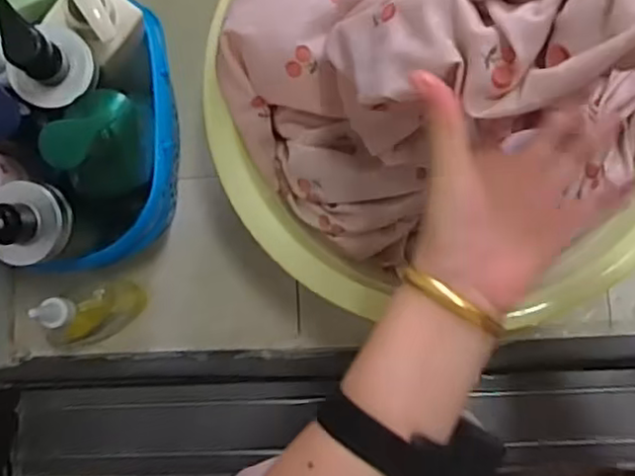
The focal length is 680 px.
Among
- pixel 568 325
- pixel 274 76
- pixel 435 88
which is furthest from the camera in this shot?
pixel 568 325

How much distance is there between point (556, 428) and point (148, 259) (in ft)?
1.433

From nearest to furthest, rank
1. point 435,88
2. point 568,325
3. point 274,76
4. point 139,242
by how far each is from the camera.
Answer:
point 435,88, point 274,76, point 139,242, point 568,325

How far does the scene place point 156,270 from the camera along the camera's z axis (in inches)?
27.91

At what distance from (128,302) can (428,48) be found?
15.90 inches

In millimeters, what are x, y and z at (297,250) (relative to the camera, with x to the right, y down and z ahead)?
(-15, 10, 539)

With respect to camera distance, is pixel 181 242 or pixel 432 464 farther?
pixel 181 242

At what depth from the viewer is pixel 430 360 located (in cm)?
35.5

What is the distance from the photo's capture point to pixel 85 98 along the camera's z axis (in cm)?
51.5

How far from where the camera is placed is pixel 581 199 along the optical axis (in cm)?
55.8

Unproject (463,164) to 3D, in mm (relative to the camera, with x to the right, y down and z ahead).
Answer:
(78, -39, 358)

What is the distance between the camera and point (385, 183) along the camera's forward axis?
1.764 ft

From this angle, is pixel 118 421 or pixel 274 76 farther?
pixel 118 421

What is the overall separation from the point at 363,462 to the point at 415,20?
239mm

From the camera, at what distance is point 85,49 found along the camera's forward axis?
0.516m

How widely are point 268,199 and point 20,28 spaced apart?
217 mm

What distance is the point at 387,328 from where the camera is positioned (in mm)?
368

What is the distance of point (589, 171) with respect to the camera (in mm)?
550

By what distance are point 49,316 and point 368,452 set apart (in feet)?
1.078

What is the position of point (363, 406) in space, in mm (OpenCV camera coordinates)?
(25, 88, 357)

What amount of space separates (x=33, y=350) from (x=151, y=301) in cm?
13.3

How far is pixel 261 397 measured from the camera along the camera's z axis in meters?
0.670

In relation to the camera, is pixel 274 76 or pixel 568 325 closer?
pixel 274 76
